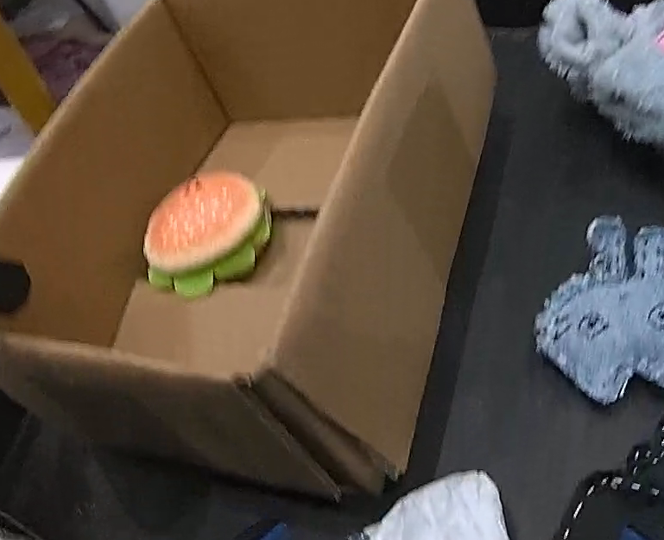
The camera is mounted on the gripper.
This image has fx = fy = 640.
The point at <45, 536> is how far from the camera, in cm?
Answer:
25.3 cm from the camera.
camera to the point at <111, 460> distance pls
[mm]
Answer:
263 mm or so.
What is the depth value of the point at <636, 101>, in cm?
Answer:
Close to 22.3 cm.
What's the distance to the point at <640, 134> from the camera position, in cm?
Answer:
About 23.1 cm from the camera.
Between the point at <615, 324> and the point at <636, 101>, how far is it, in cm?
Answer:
Around 9.0 cm, point to point.
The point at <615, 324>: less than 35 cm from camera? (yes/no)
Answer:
Yes
